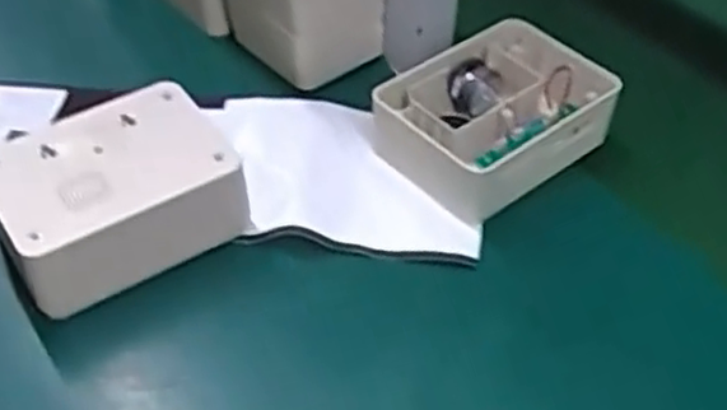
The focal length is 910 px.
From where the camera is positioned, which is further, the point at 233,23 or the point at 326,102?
the point at 233,23

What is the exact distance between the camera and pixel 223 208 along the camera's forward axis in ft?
1.811

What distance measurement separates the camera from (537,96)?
618mm

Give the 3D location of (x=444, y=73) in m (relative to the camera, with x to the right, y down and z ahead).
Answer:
(0.055, -0.089, 0.621)

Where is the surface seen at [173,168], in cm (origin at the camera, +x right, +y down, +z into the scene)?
(-11.4, -2.2, 54.6)

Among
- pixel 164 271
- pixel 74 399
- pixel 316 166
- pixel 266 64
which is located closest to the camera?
pixel 74 399

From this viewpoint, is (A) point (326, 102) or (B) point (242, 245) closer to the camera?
(B) point (242, 245)

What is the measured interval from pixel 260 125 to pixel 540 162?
201 mm

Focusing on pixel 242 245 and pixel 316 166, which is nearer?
pixel 242 245

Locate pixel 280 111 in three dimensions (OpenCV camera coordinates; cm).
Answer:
(-5.9, -6.7, 65.3)

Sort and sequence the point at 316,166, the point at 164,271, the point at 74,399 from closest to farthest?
the point at 74,399
the point at 164,271
the point at 316,166

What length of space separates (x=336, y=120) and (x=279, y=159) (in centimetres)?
5.0

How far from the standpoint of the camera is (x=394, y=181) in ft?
2.015

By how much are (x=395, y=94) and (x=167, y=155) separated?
0.514 feet

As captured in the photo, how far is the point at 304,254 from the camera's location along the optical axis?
560 millimetres

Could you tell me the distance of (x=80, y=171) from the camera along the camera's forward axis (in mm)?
549

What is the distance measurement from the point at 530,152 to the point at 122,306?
26.9 cm

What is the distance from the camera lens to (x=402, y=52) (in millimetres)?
701

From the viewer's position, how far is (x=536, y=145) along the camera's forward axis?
581mm

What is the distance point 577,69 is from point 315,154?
0.187 meters

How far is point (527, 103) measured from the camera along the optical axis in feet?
2.011

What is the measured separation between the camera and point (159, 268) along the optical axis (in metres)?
0.555

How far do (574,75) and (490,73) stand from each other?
6.1 centimetres
